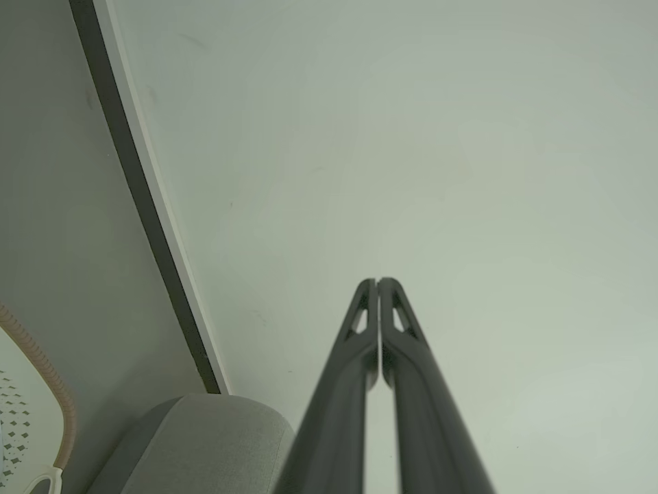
the spot at pixel (x=95, y=457) z-depth: 60.9 centimeters.
camera proximity the spot at pixel (x=301, y=136) vs the spot at pixel (x=146, y=315): The spot at pixel (x=301, y=136).
range offset the spot at pixel (x=519, y=375) behind the spot at pixel (x=40, y=90): 27.3 centimeters.
depth to the spot at pixel (x=574, y=473): 96.9 centimeters.
the spot at pixel (x=152, y=287) z distance from camera: 77.2 centimeters.
point-to-point distance the spot at pixel (x=146, y=315)–the spot at pixel (x=95, y=457): 26.9 centimeters.
